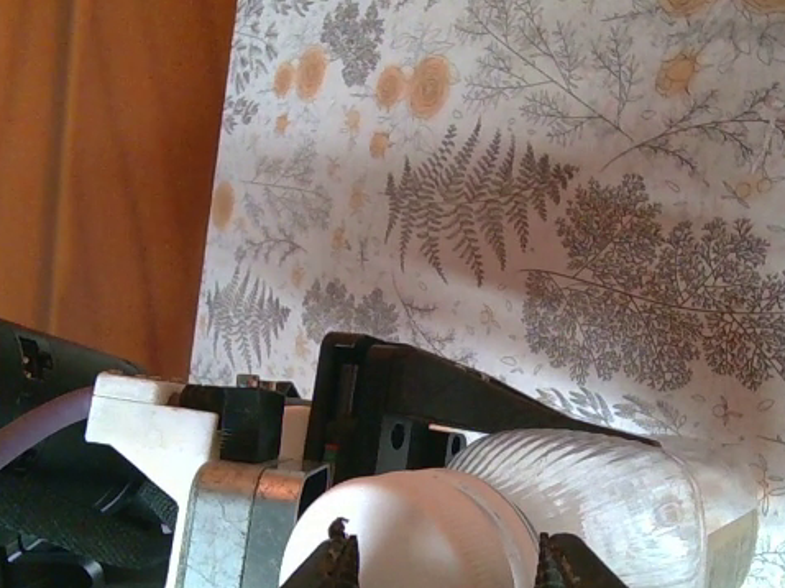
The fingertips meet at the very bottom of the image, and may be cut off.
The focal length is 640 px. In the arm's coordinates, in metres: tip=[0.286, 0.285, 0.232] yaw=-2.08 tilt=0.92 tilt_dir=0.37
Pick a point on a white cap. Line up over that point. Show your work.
White cap: at (419, 578)
Going straight down, the gripper lands at: (451, 568)
Offset right in the image ~ -0.002 m
Offset up in the image ~ -0.001 m
Image right, in the arm's axes = (cos(yaw), sin(yaw)) = (cos(-2.08), sin(-2.08)) = (-0.487, -0.873)
Image up, in the arm's axes = (-sin(yaw), cos(yaw)) = (0.873, -0.487)
Move = offset right * image right + offset up * image up = -0.002 * (-0.487, -0.873) + (-0.001) * (0.873, -0.487) = (0.000, 0.002) m
Target = tip + move = (0.286, 0.285) + (0.000, 0.002) = (0.286, 0.287) m
Distance to move = sqrt(0.000**2 + 0.002**2) = 0.002 m
Lined up before the move (within 0.02 m)? 0.002 < 0.02, so yes
